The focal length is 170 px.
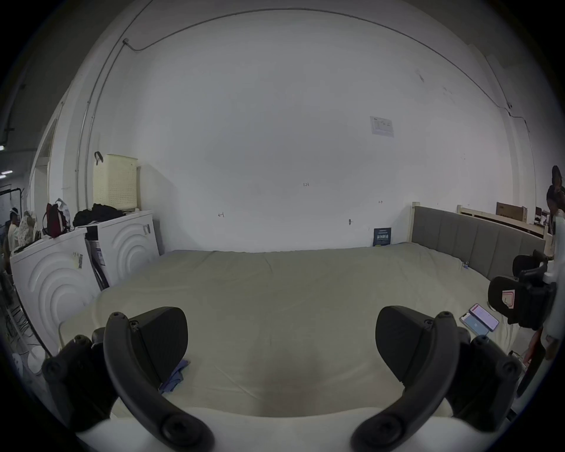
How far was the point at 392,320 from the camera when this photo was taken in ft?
0.208

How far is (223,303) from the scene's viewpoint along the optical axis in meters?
0.579

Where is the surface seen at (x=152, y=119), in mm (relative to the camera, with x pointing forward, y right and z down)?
(1047, -1242, -1025)

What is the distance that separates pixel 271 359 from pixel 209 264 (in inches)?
28.80

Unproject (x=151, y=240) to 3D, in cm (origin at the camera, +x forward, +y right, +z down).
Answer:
(107.7, -105.7, 11.0)

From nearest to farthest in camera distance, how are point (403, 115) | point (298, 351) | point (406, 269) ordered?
1. point (298, 351)
2. point (406, 269)
3. point (403, 115)

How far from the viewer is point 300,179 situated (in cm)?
116.9

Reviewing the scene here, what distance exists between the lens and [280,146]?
3.687ft

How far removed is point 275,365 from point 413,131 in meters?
1.848

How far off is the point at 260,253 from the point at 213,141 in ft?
3.022

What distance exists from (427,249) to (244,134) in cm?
156.8

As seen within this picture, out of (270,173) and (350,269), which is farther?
(270,173)

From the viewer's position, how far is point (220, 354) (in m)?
0.348

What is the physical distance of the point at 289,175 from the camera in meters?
1.164

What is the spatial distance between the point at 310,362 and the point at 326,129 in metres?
1.335

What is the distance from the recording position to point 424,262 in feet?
2.452

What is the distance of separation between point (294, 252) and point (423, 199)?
4.188ft

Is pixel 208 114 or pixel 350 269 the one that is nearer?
pixel 350 269

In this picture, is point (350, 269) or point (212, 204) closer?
point (350, 269)

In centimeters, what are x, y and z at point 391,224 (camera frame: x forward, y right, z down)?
(122.1, 91.7, -1.4)

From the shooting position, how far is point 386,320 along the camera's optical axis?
69 millimetres

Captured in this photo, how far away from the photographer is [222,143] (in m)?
1.118

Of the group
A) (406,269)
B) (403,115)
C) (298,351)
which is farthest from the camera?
(403,115)
